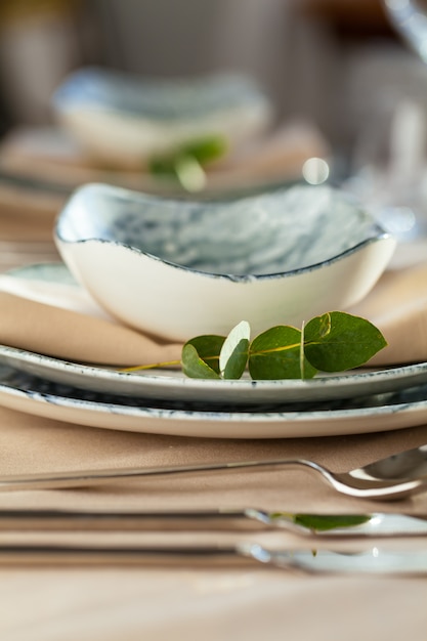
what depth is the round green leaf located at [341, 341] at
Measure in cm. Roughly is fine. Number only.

55

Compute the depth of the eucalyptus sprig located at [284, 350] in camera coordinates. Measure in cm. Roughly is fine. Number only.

55

